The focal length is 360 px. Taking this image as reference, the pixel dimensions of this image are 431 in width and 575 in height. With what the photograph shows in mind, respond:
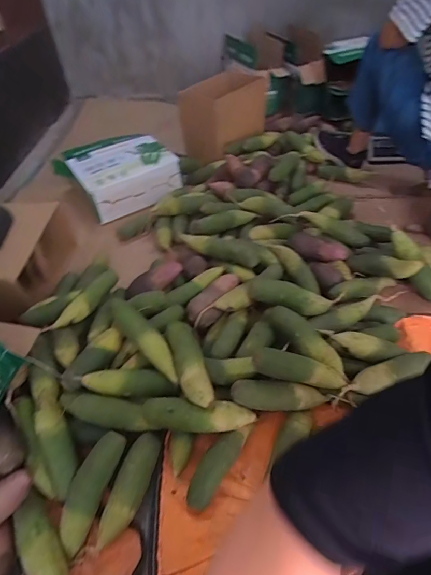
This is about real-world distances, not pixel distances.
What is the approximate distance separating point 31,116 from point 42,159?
200 mm

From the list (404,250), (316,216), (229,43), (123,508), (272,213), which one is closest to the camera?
(123,508)

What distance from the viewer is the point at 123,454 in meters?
0.713

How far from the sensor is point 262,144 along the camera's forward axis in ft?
5.001

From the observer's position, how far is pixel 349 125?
1702 millimetres

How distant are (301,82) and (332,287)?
1255 millimetres

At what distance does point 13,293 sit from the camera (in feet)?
2.954

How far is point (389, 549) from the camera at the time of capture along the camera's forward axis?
192 mm

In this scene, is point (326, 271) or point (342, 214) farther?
point (342, 214)

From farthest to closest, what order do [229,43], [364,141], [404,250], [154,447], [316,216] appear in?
[229,43] > [364,141] > [316,216] > [404,250] > [154,447]

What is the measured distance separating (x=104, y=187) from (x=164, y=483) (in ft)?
3.170

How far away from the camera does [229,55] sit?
69.52 inches

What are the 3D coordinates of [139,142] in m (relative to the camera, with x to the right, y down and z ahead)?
(-0.303, -0.580, 1.443)

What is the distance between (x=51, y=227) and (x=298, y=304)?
82.4 cm

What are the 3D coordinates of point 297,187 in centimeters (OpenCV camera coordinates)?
(31.0, -37.9, 136.7)

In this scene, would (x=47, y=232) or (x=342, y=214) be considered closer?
(x=47, y=232)

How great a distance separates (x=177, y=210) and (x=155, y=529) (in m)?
0.921

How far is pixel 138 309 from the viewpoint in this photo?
839mm

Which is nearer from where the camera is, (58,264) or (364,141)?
(58,264)

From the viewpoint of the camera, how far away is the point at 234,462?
707 mm

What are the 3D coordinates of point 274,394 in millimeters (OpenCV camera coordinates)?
(118, 216, 725)

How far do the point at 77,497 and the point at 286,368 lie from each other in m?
0.450

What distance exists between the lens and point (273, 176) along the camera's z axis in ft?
4.565
